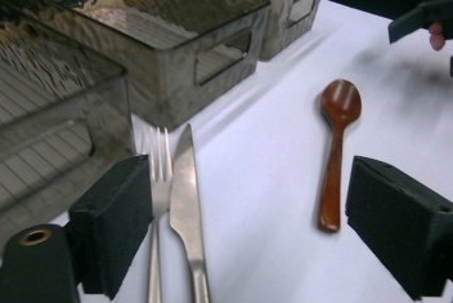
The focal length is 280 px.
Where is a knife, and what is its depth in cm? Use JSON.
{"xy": [185, 222], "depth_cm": 18.5}
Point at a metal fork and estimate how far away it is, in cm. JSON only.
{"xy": [157, 151], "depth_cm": 23.0}
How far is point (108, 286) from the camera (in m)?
0.070
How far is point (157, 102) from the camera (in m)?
0.223
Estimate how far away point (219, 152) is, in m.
0.238
